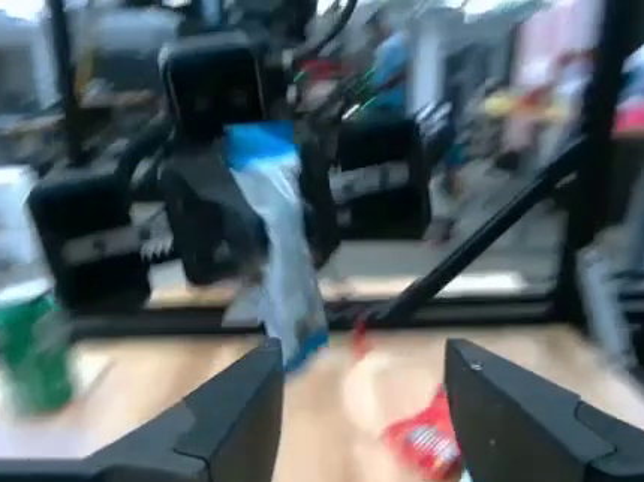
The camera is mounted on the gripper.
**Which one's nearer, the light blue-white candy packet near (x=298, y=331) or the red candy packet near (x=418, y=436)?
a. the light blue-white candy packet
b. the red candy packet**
a. the light blue-white candy packet

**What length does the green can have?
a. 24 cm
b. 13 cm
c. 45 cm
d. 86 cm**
b. 13 cm

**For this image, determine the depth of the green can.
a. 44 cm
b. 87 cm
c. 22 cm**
a. 44 cm

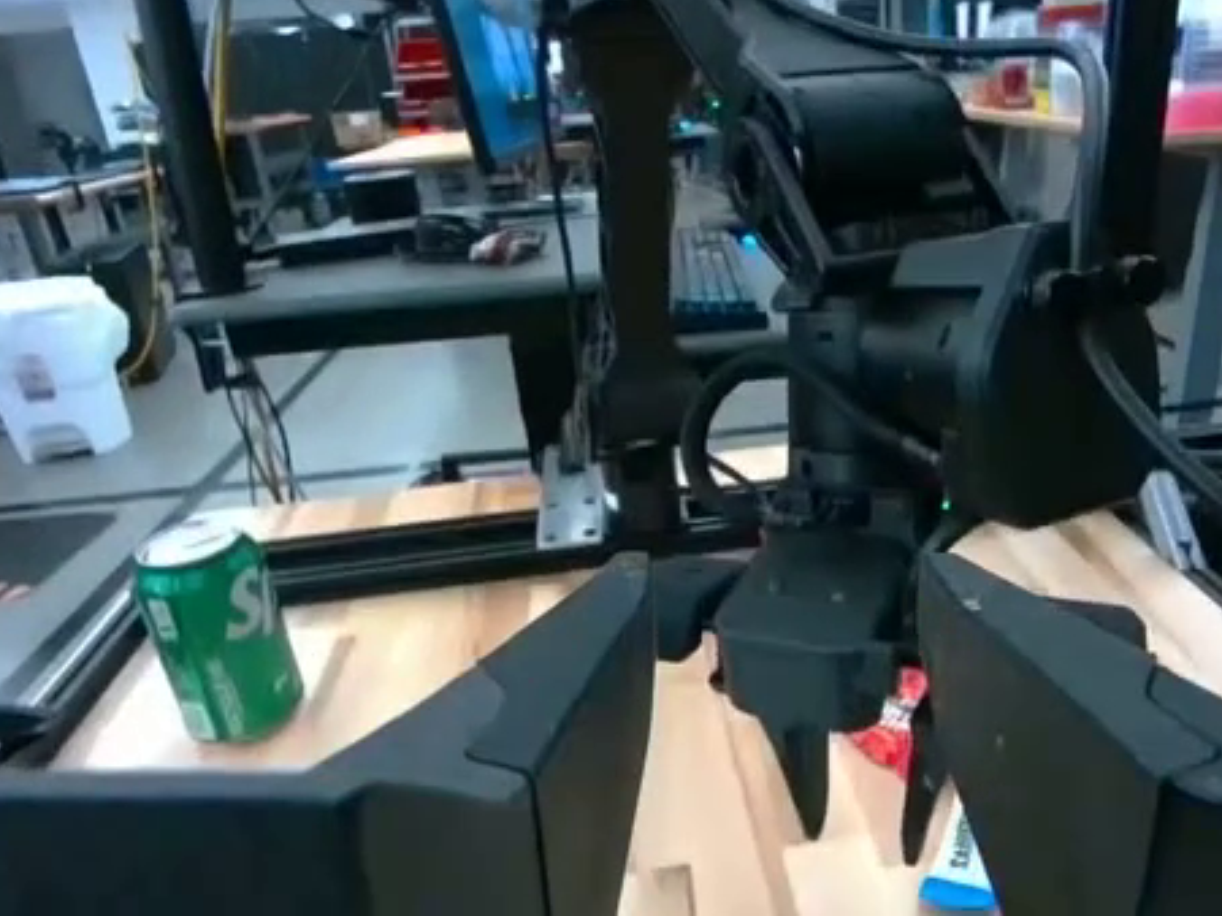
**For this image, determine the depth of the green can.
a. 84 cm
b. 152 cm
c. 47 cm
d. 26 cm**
c. 47 cm

